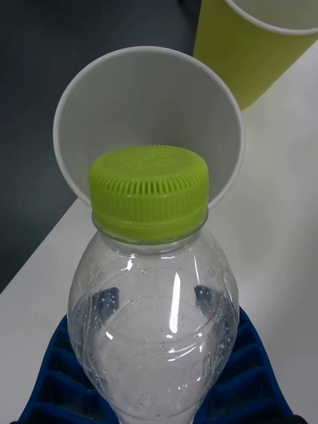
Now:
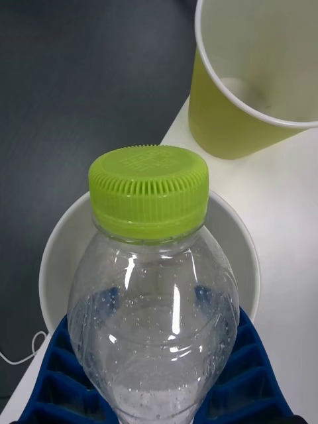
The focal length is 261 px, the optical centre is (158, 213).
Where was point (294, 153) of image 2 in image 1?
[281, 114]
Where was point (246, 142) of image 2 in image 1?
[239, 70]
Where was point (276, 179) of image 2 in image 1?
[264, 133]
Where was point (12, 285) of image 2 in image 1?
out of view
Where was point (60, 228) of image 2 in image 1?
[79, 77]
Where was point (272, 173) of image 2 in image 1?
[261, 128]
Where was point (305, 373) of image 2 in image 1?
[280, 313]
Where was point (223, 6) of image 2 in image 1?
out of view
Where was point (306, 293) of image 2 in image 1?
[285, 237]
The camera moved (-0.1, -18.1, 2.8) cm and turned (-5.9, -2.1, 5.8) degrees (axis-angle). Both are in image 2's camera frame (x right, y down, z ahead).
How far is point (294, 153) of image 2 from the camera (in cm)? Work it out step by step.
Same point in image 1: (281, 114)
Lens distortion: small
Corrected for the turn = (281, 114) rotated by (5.9, 2.1, -5.8) degrees = (286, 66)
Shift in y = 66 - 153 = -87 px
Pixels from centre = 66 - 213 = -147 px
Depth = (focal length · move down - pixels from centre · move ahead) / shift = (261 · (-18.1) - (-147) · 2.8) / (-87) = (-4724.1 - (-411.6)) / (-87) = -4312.5 / (-87) = 49.6 cm
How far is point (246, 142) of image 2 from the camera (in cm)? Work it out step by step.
Same point in image 1: (239, 70)
Lens distortion: small
Corrected for the turn = (239, 70) rotated by (5.9, 2.1, -5.8) degrees = (238, 22)
Shift in y = 22 - 142 = -120 px
Pixels from centre = 22 - 213 = -191 px
Depth = (focal length · move down - pixels from centre · move ahead) / shift = (261 · (-18.1) - (-191) · 2.8) / (-120) = (-4724.1 - (-534.8)) / (-120) = -4189.3 / (-120) = 34.9 cm
